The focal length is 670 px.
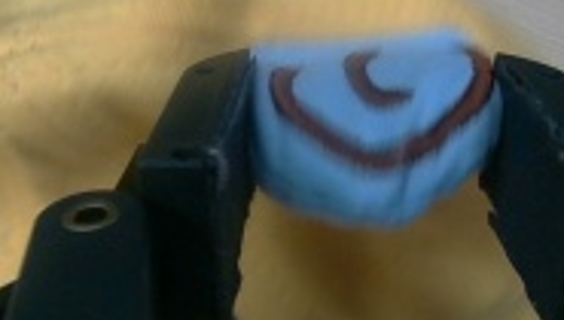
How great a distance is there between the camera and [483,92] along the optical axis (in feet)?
0.320

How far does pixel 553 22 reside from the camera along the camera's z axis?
0.929 feet

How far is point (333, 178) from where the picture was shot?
0.095 metres

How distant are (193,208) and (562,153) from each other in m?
0.043

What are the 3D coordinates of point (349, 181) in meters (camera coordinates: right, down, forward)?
(0.009, 0.003, 0.094)

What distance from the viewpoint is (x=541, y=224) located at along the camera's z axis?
0.083 meters

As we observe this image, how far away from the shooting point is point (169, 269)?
3.08 inches

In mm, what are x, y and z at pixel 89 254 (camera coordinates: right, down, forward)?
(-18, 9, 65)

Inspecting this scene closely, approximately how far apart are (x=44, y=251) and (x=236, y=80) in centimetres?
3.9

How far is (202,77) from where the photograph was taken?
0.098m

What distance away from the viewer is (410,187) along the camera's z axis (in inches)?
3.69

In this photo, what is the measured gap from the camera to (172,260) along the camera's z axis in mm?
78

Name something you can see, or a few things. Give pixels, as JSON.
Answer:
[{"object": "blue stuffed ear", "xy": [370, 126]}]
